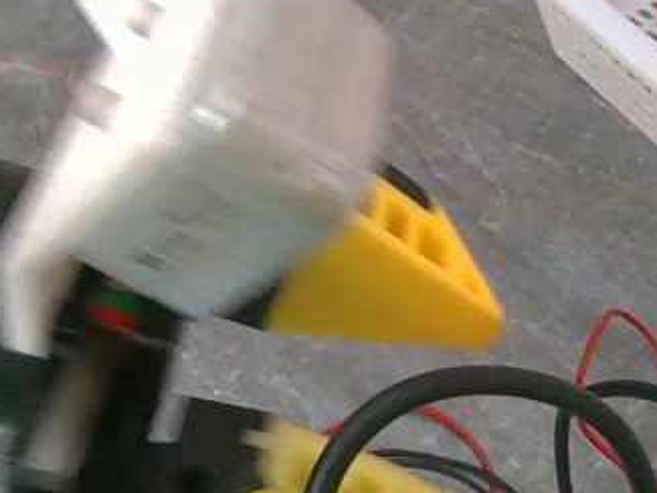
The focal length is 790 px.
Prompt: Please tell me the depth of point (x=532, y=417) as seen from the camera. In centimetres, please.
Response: That's 36.7 centimetres.

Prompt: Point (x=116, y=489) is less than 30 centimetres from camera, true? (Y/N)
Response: Y.

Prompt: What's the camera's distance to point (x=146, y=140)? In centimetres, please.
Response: Its depth is about 10.2 centimetres.

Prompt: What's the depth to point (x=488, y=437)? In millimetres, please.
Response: The camera is 366 millimetres from point (x=488, y=437).

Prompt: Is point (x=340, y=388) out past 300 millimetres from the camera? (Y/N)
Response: Y.

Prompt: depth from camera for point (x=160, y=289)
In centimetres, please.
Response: Somewhere near 13.5 centimetres.

